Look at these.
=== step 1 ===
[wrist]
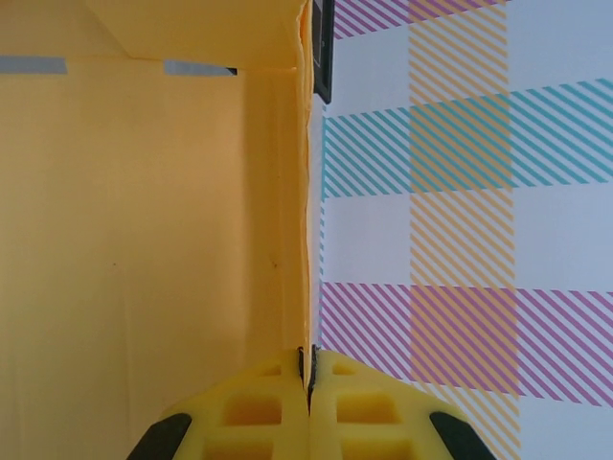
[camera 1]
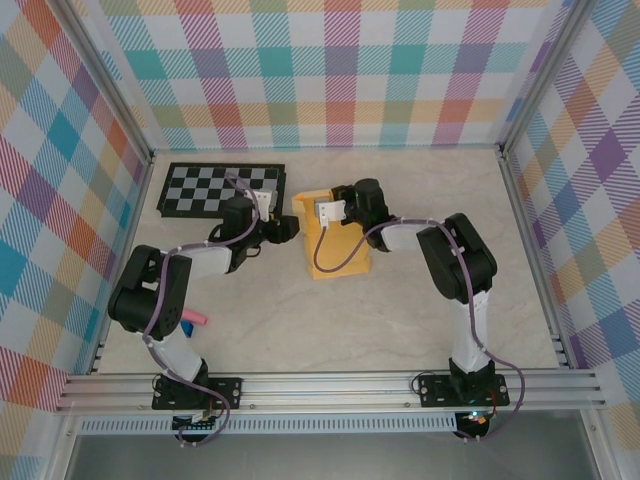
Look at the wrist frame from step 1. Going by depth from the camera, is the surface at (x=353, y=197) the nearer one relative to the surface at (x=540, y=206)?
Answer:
Nope.
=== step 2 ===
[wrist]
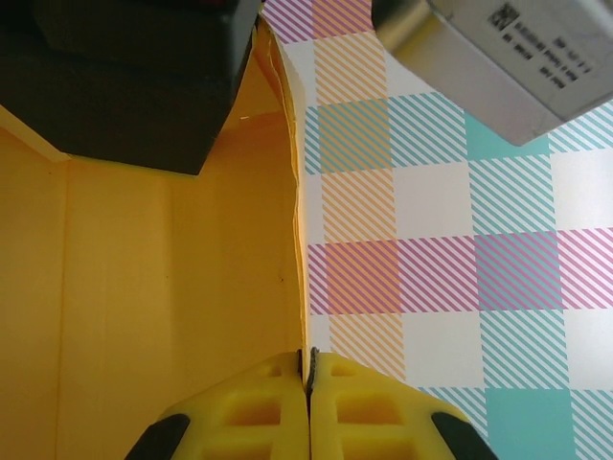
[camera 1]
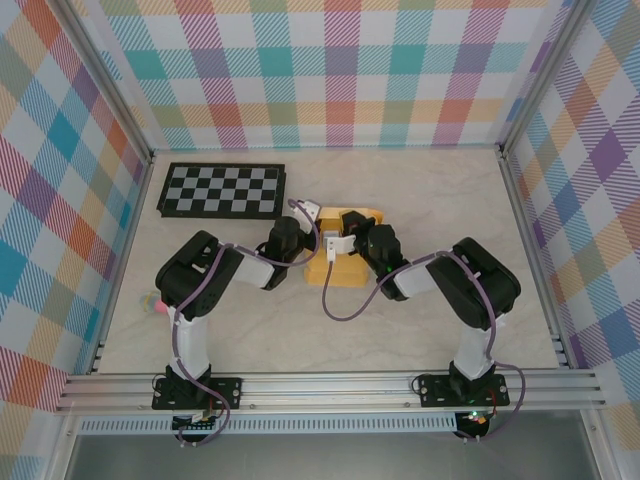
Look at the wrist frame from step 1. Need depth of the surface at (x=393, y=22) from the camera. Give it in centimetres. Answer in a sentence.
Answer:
The range from the camera to the surface at (x=393, y=22) is 38.4 centimetres.
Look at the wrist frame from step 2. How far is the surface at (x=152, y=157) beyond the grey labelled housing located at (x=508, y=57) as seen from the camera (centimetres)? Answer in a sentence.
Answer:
The distance from the camera to the surface at (x=152, y=157) exceeds that to the grey labelled housing located at (x=508, y=57) by 2.9 centimetres.
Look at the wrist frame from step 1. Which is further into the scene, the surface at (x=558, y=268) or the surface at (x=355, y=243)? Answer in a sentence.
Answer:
Comparing the surface at (x=355, y=243) and the surface at (x=558, y=268), the more distant object is the surface at (x=355, y=243).
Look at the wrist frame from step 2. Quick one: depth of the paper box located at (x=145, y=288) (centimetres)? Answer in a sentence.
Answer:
The depth of the paper box located at (x=145, y=288) is 18.2 centimetres.
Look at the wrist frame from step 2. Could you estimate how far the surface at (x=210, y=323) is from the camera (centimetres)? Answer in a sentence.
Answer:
Measured from the camera, the surface at (x=210, y=323) is 17.7 centimetres away.
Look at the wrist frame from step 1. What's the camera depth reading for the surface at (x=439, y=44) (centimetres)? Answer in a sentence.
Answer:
In camera coordinates, the surface at (x=439, y=44) has a depth of 36.3 centimetres.
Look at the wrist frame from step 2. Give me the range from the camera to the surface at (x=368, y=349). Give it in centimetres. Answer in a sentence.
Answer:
Along the camera's viewing axis, the surface at (x=368, y=349) is 45.5 centimetres out.
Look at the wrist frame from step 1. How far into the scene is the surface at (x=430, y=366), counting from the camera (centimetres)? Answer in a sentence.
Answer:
The estimated depth of the surface at (x=430, y=366) from the camera is 33.8 centimetres.
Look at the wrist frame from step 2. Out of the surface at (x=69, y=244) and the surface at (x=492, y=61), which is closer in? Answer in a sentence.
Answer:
The nearer to the camera, of the surface at (x=69, y=244) and the surface at (x=492, y=61), is the surface at (x=492, y=61).
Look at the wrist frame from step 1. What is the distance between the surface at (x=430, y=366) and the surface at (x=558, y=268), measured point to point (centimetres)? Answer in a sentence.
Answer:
The distance of the surface at (x=430, y=366) from the surface at (x=558, y=268) is about 13.6 centimetres.
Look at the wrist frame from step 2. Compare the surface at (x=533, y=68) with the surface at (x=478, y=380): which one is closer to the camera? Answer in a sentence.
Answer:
Looking at the surface at (x=533, y=68) and the surface at (x=478, y=380), the camera sits closer to the surface at (x=533, y=68).
